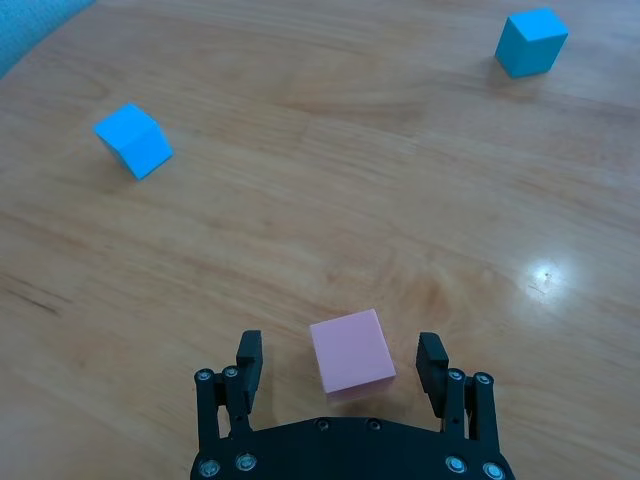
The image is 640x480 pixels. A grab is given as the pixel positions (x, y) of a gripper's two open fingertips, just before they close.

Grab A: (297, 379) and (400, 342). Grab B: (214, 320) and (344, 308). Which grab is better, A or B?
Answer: A

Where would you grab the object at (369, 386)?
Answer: [[296, 376], [404, 349]]

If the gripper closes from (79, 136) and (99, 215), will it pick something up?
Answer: No

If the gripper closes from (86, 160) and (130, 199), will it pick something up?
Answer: No

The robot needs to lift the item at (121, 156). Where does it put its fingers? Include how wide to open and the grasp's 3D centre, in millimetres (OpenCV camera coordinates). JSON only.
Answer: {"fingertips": [[78, 167], [183, 117]], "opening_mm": 79, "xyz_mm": [-128, -72, 273]}

